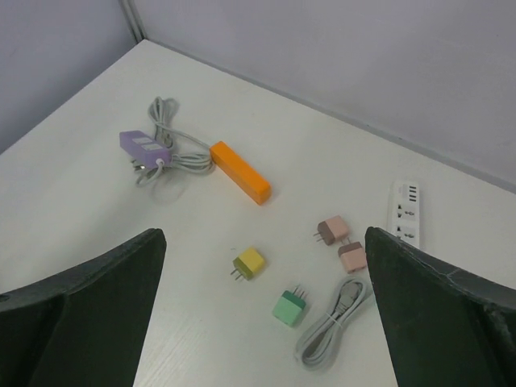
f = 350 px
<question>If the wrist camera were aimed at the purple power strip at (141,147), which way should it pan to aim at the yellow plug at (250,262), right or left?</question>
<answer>right</answer>
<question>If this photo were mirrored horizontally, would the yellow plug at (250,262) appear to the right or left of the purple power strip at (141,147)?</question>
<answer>left</answer>
